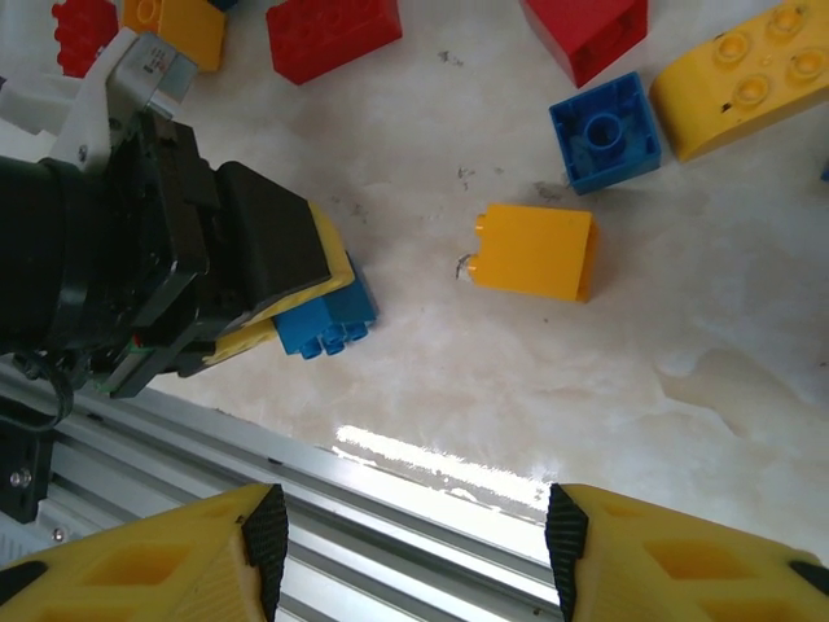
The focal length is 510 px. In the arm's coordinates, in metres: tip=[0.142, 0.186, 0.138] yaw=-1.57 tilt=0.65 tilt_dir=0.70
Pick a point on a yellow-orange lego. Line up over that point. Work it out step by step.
Yellow-orange lego: at (760, 71)
Spot straight below the gripper: (554, 408)
Offset right in the picture: about 0.072 m
Offset up in the picture: about 0.117 m
Picture right, in the arm's axes = (cos(yaw), sin(yaw)) = (cos(-1.57), sin(-1.57)) = (0.001, -1.000)
Picture up, in the arm's axes = (-sin(yaw), cos(yaw)) = (1.000, 0.001)
Move = offset right * picture right + offset up * picture up = 0.072 * (0.001, -1.000) + 0.117 * (1.000, 0.001) = (0.117, -0.072) m
New position = tip + move = (0.142, 0.186) + (0.117, -0.072) = (0.259, 0.114) m
Length of the move = sqrt(0.117^2 + (-0.072)^2) = 0.137 m
Lined up before moving (within 0.02 m)? 0.137 >= 0.02, so no
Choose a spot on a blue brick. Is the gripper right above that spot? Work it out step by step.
Blue brick: at (605, 130)
Spot straight below the gripper: (554, 408)
Offset right in the picture: about 0.024 m
Offset up in the picture: about 0.106 m
Picture right, in the arm's axes = (cos(yaw), sin(yaw)) = (cos(-1.57), sin(-1.57)) = (0.001, -1.000)
Picture up, in the arm's axes = (-sin(yaw), cos(yaw)) = (1.000, 0.001)
Move = offset right * picture right + offset up * picture up = 0.024 * (0.001, -1.000) + 0.106 * (1.000, 0.001) = (0.106, -0.024) m
New position = tip + move = (0.142, 0.186) + (0.106, -0.024) = (0.248, 0.162) m
Length of the move = sqrt(0.106^2 + (-0.024)^2) = 0.109 m
Lined up (within 0.02 m)? 0.109 >= 0.02, so no
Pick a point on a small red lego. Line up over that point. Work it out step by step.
Small red lego: at (317, 35)
Spot straight below the gripper: (554, 408)
Offset right in the picture: about -0.102 m
Offset up in the picture: about 0.172 m
Picture right, in the arm's axes = (cos(yaw), sin(yaw)) = (cos(-1.57), sin(-1.57)) = (0.001, -1.000)
Picture up, in the arm's axes = (-sin(yaw), cos(yaw)) = (1.000, 0.001)
Move = offset right * picture right + offset up * picture up = -0.102 * (0.001, -1.000) + 0.172 * (1.000, 0.001) = (0.172, 0.102) m
New position = tip + move = (0.142, 0.186) + (0.172, 0.102) = (0.314, 0.288) m
Length of the move = sqrt(0.172^2 + 0.102^2) = 0.200 m
Lined up before moving (within 0.02 m)? 0.200 >= 0.02, so no
